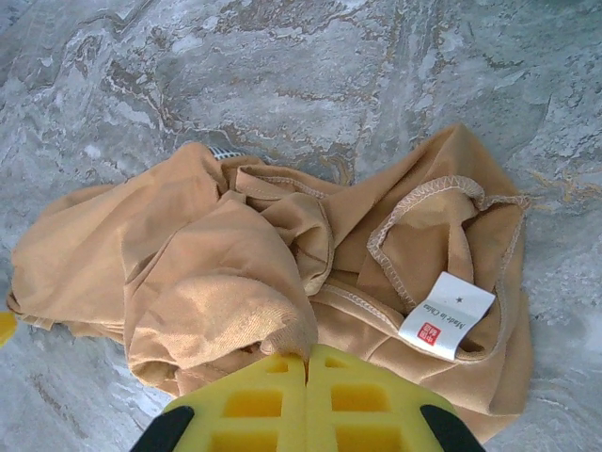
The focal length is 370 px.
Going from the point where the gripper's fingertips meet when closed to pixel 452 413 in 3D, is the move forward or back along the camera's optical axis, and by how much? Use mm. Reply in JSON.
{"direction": "back", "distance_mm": 32}

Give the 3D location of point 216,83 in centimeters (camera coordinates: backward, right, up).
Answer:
(-29.5, -6.9, 11.5)

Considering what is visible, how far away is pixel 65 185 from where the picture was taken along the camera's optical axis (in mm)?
407

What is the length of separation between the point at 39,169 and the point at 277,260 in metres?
0.45

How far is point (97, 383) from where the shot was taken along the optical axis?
343 millimetres

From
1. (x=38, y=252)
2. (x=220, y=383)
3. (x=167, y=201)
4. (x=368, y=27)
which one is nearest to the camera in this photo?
(x=220, y=383)

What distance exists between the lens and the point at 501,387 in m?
0.16

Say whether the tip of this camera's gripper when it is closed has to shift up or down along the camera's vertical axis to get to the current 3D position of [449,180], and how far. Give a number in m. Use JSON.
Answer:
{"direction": "up", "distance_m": 0.056}

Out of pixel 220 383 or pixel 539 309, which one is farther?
pixel 539 309

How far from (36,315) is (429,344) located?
1.168 ft

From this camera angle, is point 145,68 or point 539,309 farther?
point 145,68

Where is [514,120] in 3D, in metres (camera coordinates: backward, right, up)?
(-0.182, 0.106, 0.053)

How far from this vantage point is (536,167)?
0.575ft

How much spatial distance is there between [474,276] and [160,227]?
0.19 meters

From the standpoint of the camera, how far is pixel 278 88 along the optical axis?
26.2 centimetres

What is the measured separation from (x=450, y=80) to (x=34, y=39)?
548 mm

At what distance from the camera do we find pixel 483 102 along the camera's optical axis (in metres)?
0.19

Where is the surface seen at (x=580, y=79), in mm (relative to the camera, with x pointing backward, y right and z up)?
(-169, 130, 68)

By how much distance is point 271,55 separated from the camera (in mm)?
268

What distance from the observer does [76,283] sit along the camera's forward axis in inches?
11.98

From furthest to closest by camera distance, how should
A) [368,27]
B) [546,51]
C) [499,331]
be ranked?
[368,27]
[546,51]
[499,331]

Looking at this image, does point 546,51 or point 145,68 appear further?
point 145,68

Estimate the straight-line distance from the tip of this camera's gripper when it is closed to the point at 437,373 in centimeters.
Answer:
9.3

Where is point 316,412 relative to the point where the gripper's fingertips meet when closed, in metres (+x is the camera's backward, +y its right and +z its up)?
(0.031, 0.001, 0.004)

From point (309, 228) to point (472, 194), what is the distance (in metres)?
0.08

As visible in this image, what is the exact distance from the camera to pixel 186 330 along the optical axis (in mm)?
136

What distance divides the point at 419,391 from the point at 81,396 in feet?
1.30
